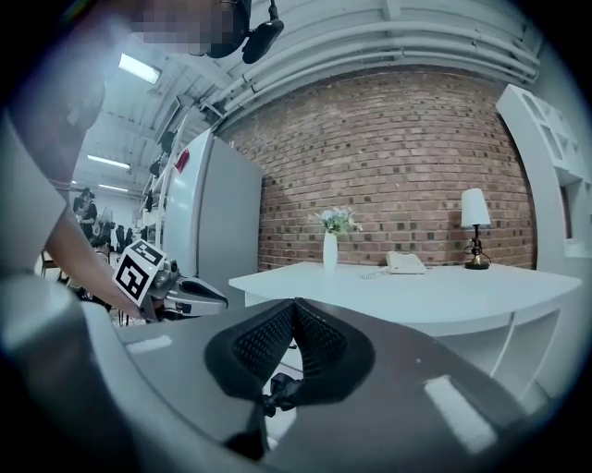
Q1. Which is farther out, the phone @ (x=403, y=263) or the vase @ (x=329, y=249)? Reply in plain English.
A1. The vase.

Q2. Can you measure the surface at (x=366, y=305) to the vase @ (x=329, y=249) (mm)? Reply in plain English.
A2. That's roughly 431 mm.

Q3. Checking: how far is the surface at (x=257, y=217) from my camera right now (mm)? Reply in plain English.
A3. I'd estimate 1079 mm.

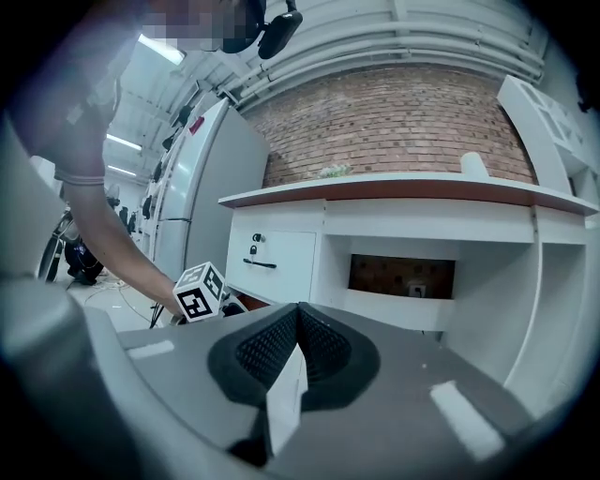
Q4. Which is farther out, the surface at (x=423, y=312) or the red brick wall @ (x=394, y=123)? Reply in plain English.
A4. The red brick wall @ (x=394, y=123).

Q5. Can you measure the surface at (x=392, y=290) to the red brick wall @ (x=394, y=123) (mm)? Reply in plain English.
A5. That's roughly 1087 mm.

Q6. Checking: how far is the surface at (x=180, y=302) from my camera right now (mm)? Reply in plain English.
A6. I'd estimate 179 mm.

